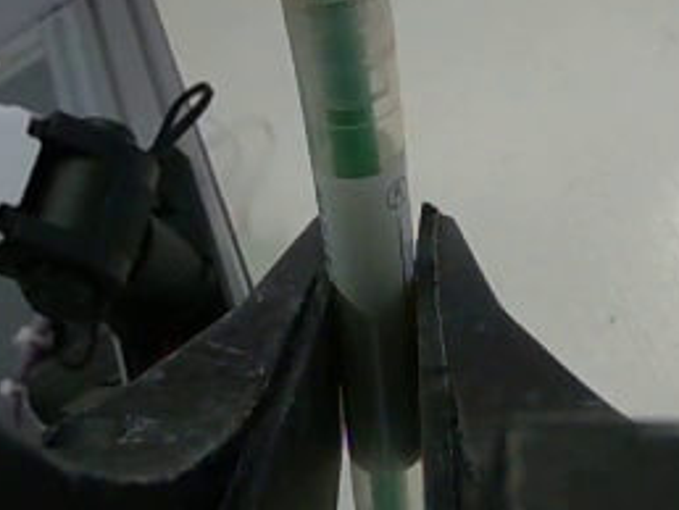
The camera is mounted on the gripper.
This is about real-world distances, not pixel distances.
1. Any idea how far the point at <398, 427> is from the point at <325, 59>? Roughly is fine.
Straight line: 0.04 m.
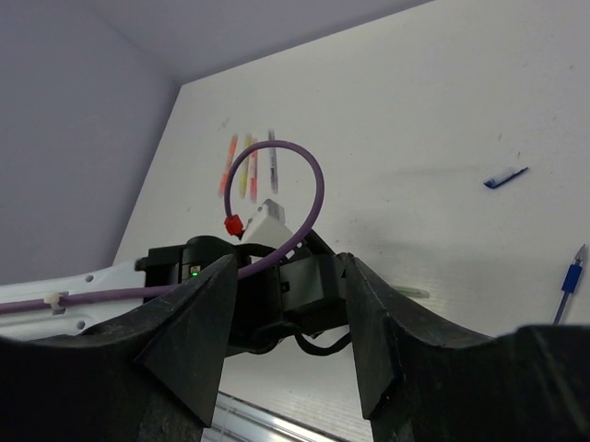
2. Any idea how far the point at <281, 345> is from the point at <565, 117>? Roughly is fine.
Straight line: 0.48 m.
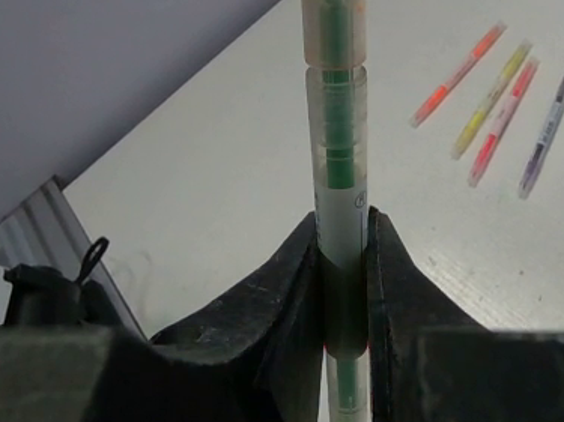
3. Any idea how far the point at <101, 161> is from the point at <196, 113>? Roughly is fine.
Straight line: 0.14 m.
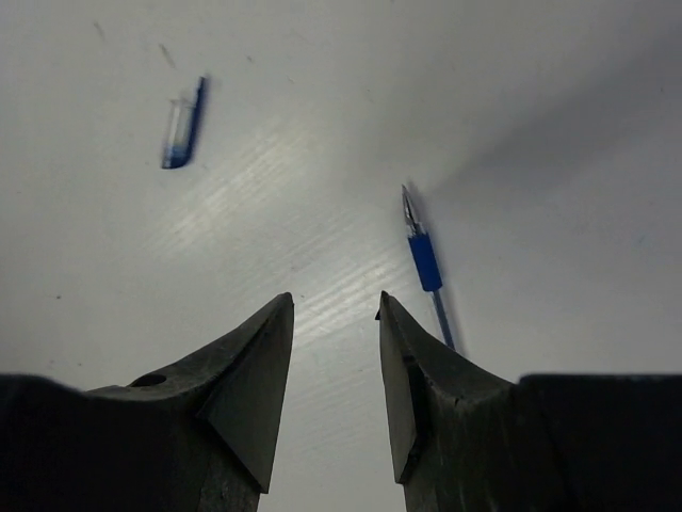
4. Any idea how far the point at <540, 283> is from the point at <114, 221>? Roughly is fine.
Straight line: 0.24 m.
